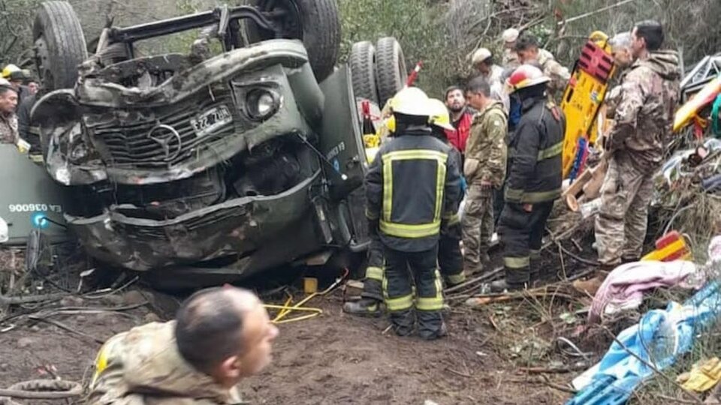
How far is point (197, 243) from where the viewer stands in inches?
199

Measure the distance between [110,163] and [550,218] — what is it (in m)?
3.41

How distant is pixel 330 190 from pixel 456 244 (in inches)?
36.8

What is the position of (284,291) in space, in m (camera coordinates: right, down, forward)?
(-0.50, 0.59, 5.77)

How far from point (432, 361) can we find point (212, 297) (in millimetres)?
2953

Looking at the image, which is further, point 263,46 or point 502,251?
point 502,251

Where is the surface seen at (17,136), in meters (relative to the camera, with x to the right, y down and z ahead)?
(-2.65, -0.51, 6.79)

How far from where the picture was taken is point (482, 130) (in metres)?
6.12

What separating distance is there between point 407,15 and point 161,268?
654 cm

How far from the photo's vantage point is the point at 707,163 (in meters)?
6.05

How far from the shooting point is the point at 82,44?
5797 mm

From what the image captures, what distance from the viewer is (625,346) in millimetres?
3994

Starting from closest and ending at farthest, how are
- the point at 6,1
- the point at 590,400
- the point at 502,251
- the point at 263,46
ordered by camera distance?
the point at 590,400 < the point at 263,46 < the point at 502,251 < the point at 6,1

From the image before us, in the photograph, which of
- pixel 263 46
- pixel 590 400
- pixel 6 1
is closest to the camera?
pixel 590 400

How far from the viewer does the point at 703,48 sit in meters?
8.91

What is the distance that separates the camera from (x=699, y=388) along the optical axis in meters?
3.59

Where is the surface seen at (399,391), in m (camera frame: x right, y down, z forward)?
(0.19, 0.90, 4.15)

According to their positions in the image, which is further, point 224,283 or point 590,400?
point 224,283

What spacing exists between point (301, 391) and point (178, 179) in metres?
1.52

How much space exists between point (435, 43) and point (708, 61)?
3900mm

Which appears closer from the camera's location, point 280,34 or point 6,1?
point 280,34

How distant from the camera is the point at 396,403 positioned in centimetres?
405

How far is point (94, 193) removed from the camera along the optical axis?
5520mm
